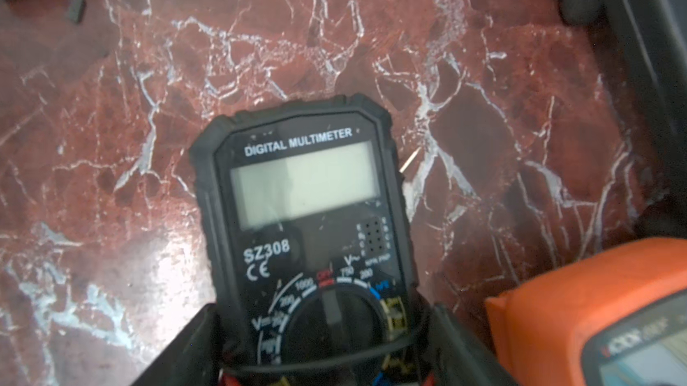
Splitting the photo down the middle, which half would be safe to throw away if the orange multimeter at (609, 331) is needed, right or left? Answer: Left.
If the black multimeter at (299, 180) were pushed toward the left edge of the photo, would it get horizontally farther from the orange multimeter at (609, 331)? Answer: Yes.
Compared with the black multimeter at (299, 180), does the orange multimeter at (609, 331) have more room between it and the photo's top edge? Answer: Yes.
